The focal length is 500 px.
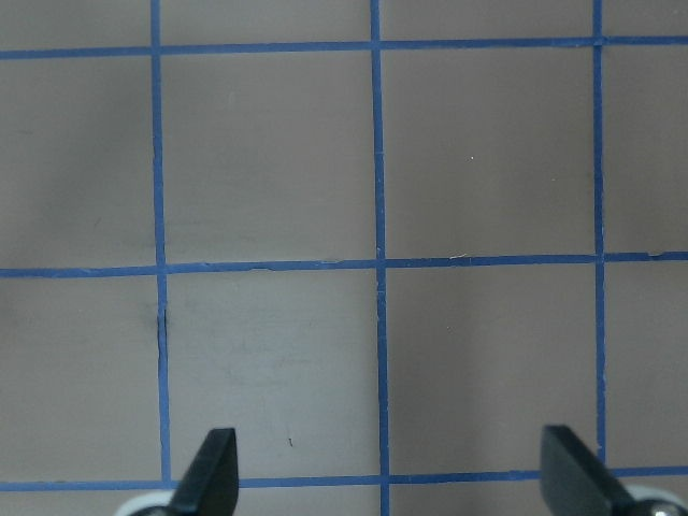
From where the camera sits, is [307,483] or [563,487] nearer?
[563,487]

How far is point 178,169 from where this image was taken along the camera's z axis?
541mm

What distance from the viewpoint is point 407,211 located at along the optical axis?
543mm

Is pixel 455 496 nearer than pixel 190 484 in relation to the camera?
No

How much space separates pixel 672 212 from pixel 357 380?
39.1 centimetres

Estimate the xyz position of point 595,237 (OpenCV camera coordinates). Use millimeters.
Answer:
(269, -22, 543)

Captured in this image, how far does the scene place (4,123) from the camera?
540 millimetres

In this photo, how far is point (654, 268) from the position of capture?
54.4 cm

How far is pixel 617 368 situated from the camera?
54.5cm

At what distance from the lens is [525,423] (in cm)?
54.5

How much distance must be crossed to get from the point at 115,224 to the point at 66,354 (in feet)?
0.50

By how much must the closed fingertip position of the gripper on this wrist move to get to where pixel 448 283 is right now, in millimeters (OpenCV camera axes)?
(98, -30, 383)

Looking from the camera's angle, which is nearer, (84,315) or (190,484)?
(190,484)

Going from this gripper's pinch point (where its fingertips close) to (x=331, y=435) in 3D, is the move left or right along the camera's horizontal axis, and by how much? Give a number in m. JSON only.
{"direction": "left", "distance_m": 0.031}

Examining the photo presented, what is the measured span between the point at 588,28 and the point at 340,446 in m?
0.53

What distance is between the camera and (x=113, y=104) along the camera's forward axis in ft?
1.77

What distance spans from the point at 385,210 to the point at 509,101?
179 mm

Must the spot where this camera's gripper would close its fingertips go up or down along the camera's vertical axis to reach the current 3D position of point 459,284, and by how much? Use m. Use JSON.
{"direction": "up", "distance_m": 0.029}

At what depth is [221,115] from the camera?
541mm

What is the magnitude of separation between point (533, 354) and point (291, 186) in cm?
32.2

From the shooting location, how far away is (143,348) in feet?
1.78

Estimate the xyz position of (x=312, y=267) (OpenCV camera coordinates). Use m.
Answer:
(-0.040, 0.011, 0.543)

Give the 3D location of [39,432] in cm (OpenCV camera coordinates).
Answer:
(-34.0, 19.3, 54.3)

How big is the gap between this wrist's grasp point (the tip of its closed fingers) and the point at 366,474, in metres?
0.43

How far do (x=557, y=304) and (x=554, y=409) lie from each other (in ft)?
0.38
